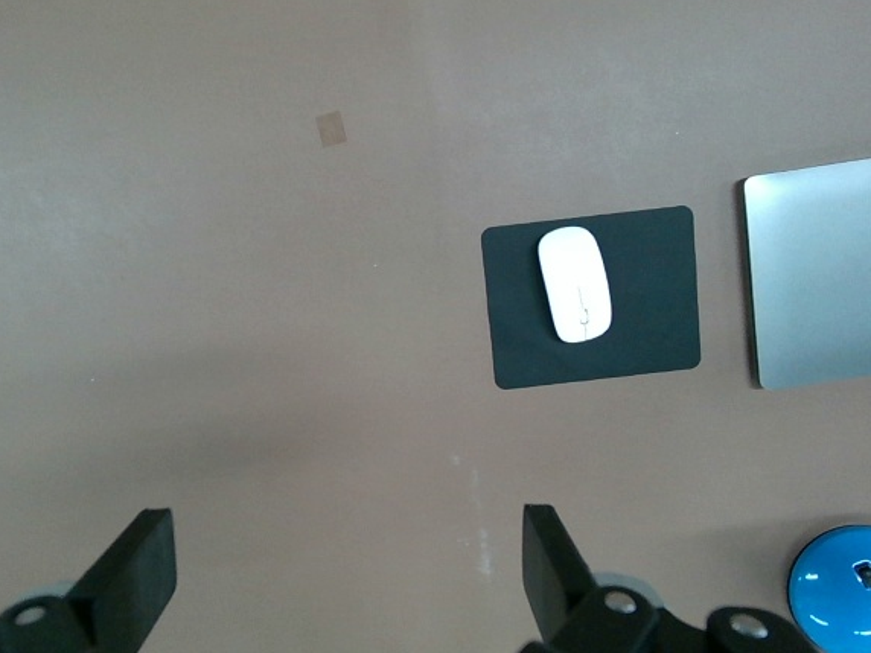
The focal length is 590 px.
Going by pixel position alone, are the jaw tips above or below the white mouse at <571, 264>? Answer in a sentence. In the shot, the jaw tips are below the white mouse at <571, 264>.
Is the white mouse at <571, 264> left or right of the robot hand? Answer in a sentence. In the photo, the white mouse at <571, 264> is found to the right of the gripper.
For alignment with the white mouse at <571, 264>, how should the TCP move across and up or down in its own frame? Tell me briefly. Move the gripper 0.184 m right and 0.056 m up.
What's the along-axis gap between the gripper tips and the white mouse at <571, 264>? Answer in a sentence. The approach depth from the fingertips to the white mouse at <571, 264> is about 0.404 m.
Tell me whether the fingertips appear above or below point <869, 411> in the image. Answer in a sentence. The fingertips appear below point <869, 411> in the image.
